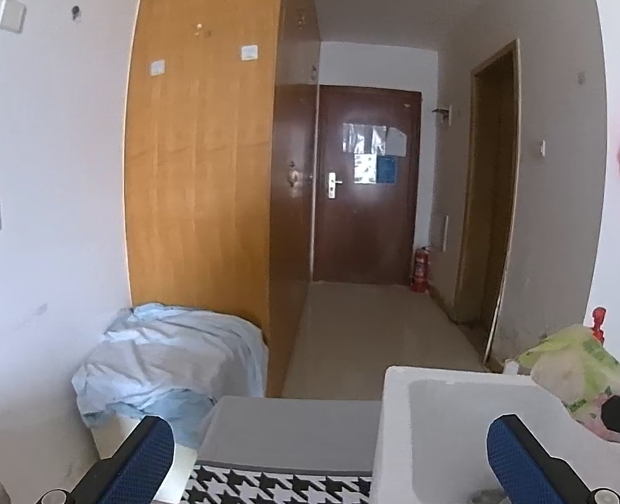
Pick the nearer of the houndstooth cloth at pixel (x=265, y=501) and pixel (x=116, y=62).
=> The houndstooth cloth at pixel (x=265, y=501) is the nearer one.
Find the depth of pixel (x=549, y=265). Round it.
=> It's roughly 155 cm from the lens.
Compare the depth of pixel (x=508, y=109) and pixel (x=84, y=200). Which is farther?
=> Pixel (x=508, y=109) is further.
